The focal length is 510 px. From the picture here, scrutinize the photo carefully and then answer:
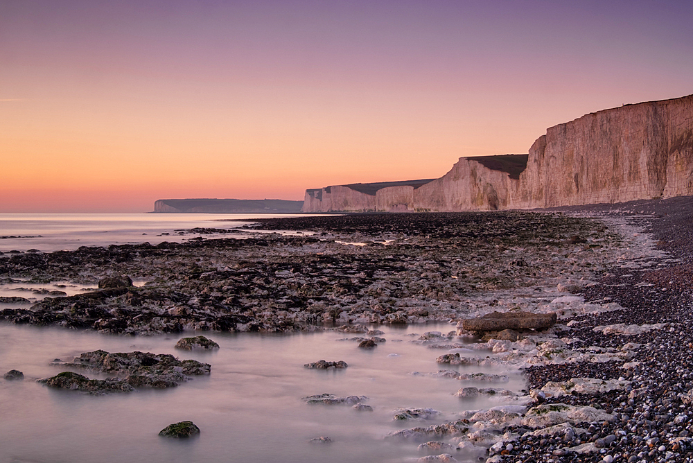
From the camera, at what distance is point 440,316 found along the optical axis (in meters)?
9.42

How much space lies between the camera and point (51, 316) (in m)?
9.05

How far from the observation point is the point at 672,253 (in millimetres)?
14320

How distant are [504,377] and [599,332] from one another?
2141mm

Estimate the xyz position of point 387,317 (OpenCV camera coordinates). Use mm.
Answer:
(745, 1572, 9320)

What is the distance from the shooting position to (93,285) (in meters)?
13.7

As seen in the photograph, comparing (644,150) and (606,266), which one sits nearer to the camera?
(606,266)

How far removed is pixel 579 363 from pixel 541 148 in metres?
75.4

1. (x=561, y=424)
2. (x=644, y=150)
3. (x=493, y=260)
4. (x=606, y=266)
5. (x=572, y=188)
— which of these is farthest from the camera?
(x=572, y=188)

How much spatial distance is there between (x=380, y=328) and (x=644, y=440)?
5.27m

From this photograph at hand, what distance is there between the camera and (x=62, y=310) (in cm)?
962

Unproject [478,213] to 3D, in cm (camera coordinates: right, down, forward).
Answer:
(1929, -258, 7412)

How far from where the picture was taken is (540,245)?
21000 millimetres

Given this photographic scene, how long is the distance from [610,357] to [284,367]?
3983mm

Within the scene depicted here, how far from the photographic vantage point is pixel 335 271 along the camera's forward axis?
596 inches

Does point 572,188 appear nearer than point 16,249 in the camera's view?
No

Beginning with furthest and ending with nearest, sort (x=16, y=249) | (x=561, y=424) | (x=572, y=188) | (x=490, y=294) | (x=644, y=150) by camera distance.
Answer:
(x=572, y=188) → (x=644, y=150) → (x=16, y=249) → (x=490, y=294) → (x=561, y=424)

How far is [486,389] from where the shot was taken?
18.1 ft

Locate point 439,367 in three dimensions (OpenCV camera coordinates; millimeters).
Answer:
(1181, 1726, 6430)

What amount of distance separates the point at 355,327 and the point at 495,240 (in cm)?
1621

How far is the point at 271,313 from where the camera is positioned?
377 inches

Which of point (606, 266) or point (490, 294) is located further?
point (606, 266)

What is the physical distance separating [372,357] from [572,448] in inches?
133
